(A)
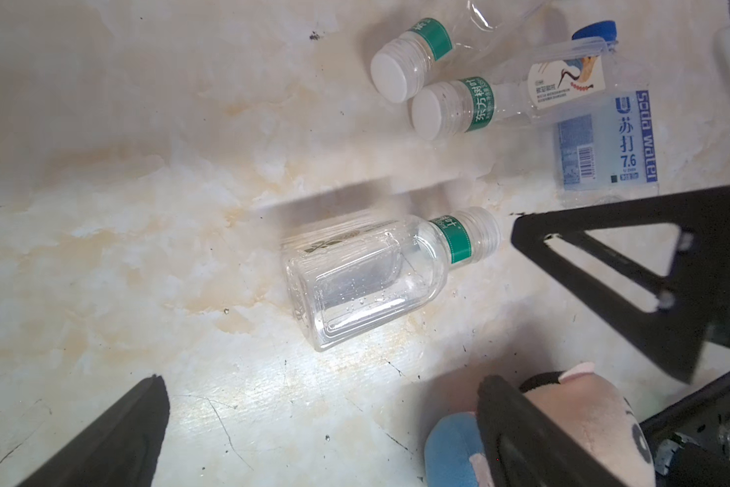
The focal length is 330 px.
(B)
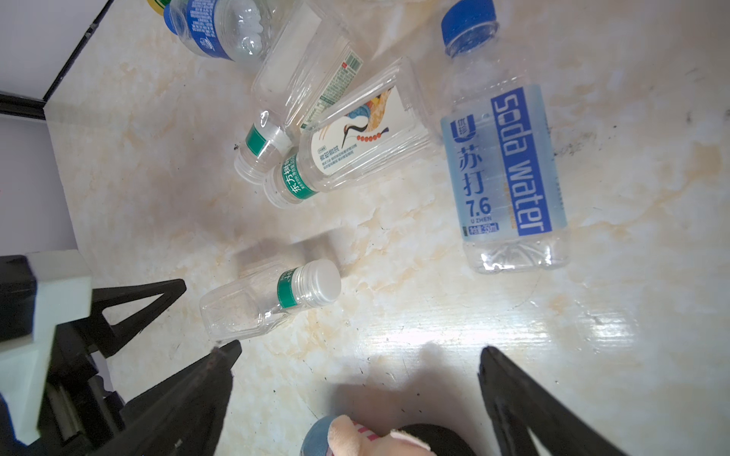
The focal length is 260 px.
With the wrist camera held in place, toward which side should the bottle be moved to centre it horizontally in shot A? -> left
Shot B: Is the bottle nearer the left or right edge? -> right
